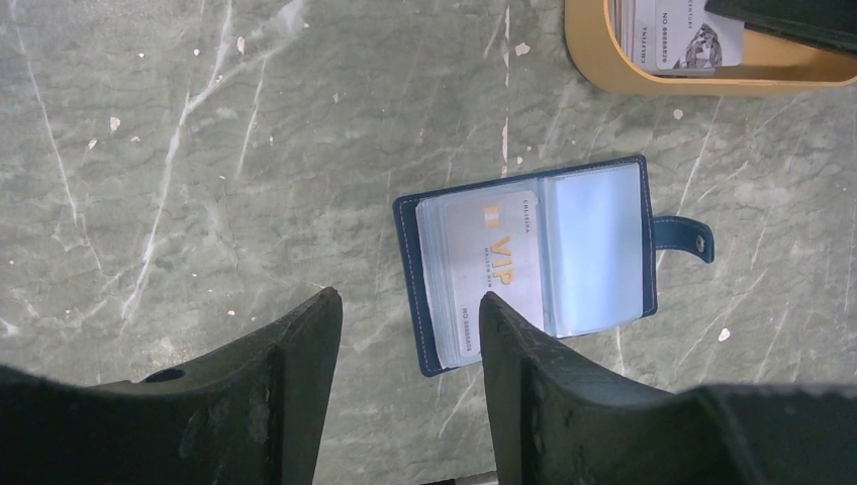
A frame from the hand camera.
Estimate how much forward motion is left before the fingertips come level with the pale VIP credit card at pixel (x=492, y=222). -> 0.077 meters
Exercise: find the lateral displacement from the fingertips to the pale VIP credit card at pixel (x=492, y=222). -> 0.040 meters to the right
Whether the card holder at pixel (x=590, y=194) is to the gripper's right. (yes/no) -> Yes
Please report the distance between the lens and the card holder. -> 0.248 meters
